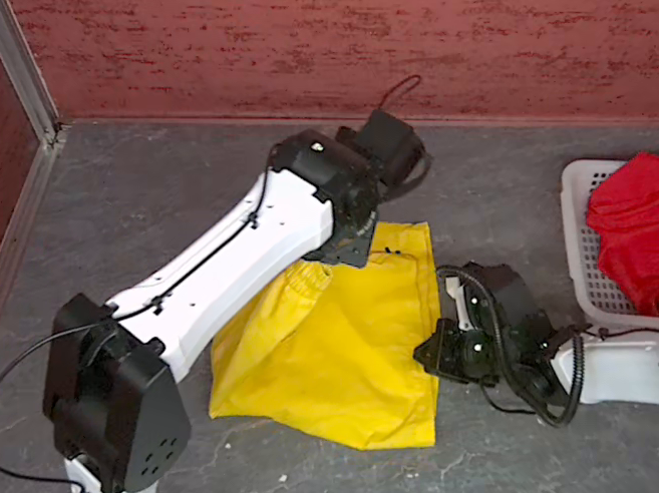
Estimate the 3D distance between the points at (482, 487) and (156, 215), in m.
0.612
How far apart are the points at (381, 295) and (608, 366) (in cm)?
40.9
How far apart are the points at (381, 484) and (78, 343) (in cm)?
49.3
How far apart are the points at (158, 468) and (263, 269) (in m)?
0.162
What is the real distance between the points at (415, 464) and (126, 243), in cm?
52.6
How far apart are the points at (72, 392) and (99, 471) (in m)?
0.061
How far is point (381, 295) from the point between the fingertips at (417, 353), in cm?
9.6
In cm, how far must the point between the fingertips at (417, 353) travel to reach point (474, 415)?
10.8
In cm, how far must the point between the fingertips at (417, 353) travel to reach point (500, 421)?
13.5
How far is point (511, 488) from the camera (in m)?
0.860
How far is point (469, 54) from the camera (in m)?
1.157
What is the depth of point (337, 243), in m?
0.692
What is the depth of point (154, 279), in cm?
51.9
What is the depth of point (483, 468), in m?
0.875
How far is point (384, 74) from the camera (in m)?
1.194
